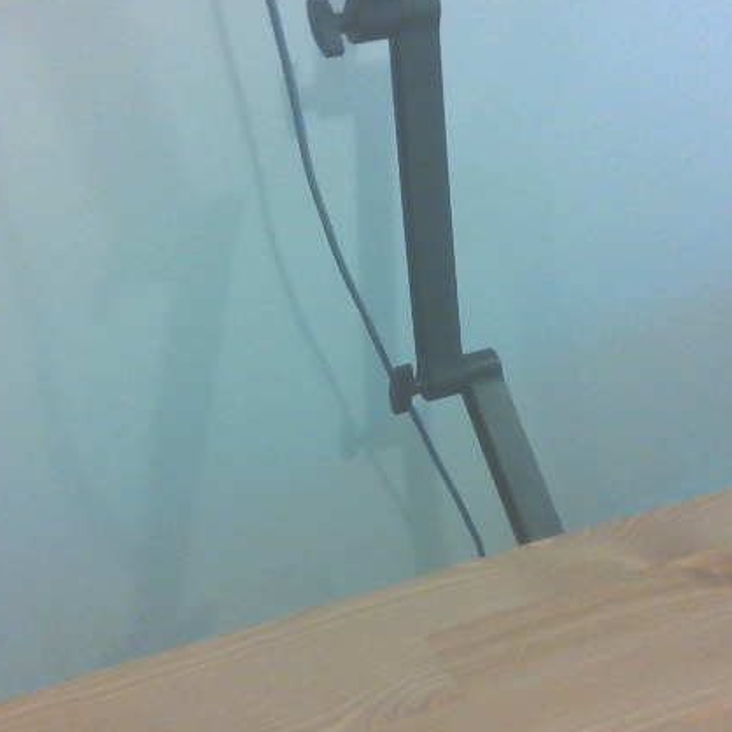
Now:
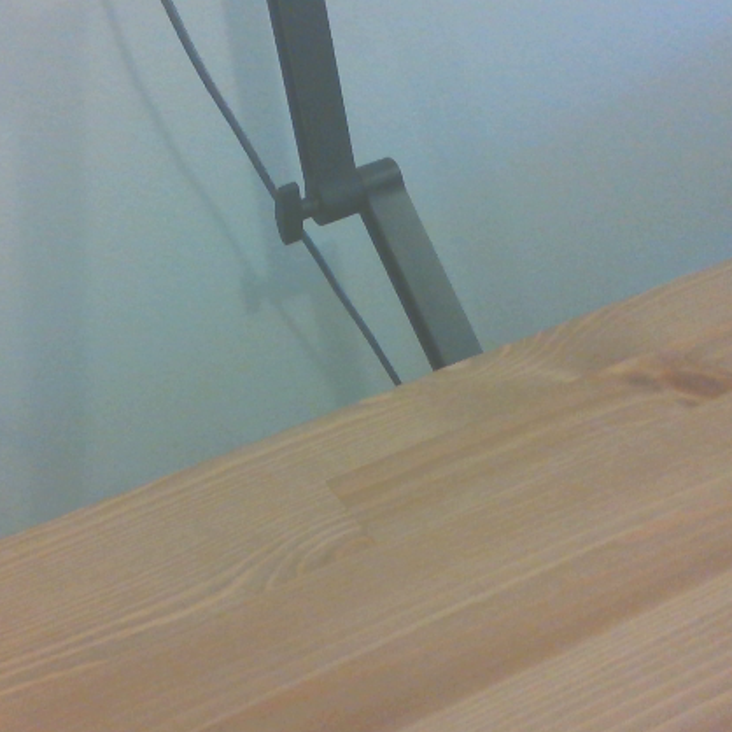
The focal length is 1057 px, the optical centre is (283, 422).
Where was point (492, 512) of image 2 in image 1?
[569, 681]
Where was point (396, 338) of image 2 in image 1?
[475, 492]
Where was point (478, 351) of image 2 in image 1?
[560, 529]
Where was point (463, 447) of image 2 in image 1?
[545, 618]
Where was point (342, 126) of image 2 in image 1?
[453, 321]
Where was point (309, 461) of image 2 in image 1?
[410, 616]
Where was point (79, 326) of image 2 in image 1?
[197, 459]
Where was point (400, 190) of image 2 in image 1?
[499, 378]
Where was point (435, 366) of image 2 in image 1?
[518, 535]
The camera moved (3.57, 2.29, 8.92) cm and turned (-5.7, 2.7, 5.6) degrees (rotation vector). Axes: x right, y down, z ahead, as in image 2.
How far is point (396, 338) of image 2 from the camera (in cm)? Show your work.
In image 1: (475, 492)
Lens distortion: small
With the camera's turn undone = (475, 492) rotated by (5.7, -2.7, -5.6) degrees = (425, 370)
Disparity in y = 370 − 338 = 32 px
Pixels from centre = 370 − 422 = -52 px
Depth = (focal length × move down − pixels from centre × move ahead) / disparity = (1057 × 2.29 − (-52) × 8.92) / 32 = (2420.53 − (-463.84)) / 32 = 2884.37 / 32 = 90.1 cm
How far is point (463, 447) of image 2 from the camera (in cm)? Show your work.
In image 1: (545, 618)
Lens distortion: small
With the camera's turn undone = (545, 618) rotated by (5.7, -2.7, -5.6) degrees = (502, 486)
Disparity in x = 502 − 463 = 39 px
Pixels from centre = 502 − 283 = 219 px
Depth = (focal length × move right − pixels from centre × move ahead) / disparity = (1057 × 3.57 − 219 × 8.92) / 39 = (3773.49 − 1953.48) / 39 = 1820.01 / 39 = 46.7 cm
